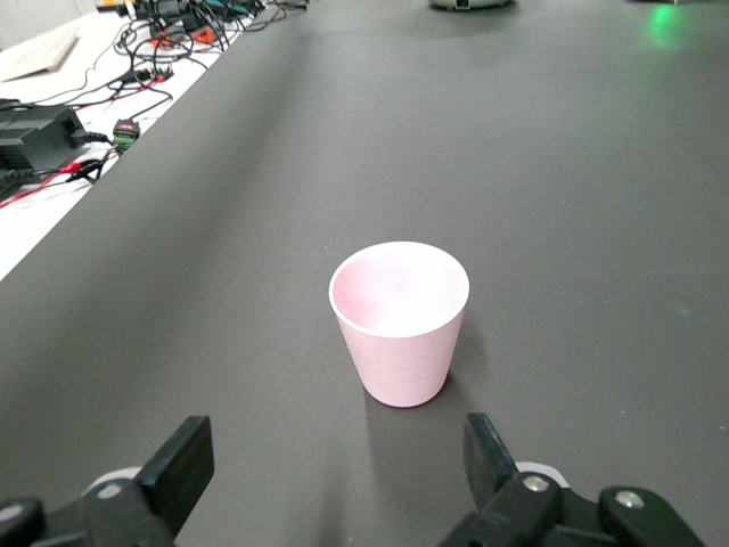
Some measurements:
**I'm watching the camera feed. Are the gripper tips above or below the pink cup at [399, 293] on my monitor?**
Below

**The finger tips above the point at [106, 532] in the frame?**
Yes

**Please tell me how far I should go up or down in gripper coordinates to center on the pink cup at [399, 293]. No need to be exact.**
4 centimetres up

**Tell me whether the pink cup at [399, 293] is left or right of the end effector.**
Right

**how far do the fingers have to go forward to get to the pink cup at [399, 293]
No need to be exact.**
Roughly 12 centimetres

